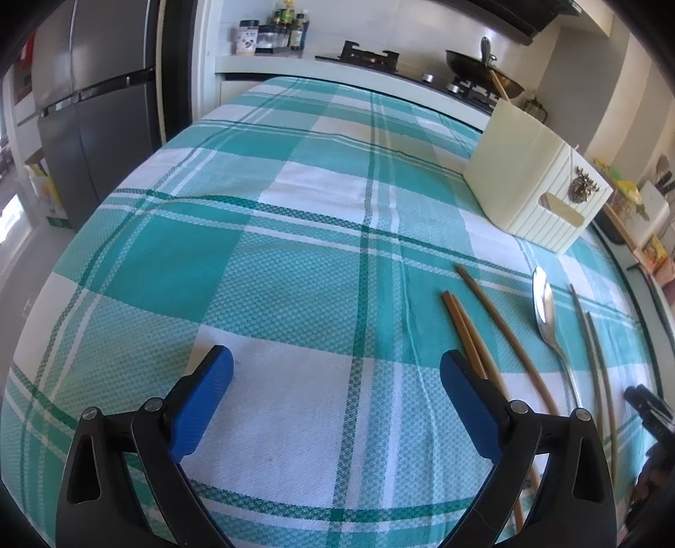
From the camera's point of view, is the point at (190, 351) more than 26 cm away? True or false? false
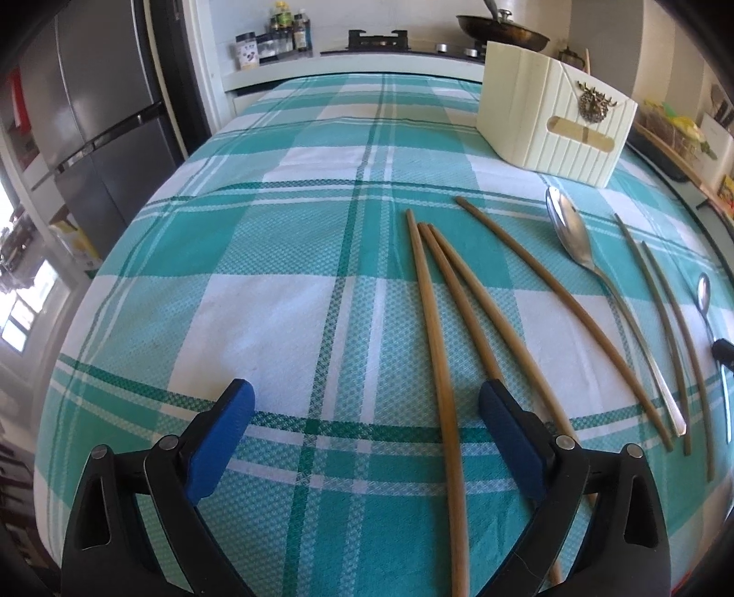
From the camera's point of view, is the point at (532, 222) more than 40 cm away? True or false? false
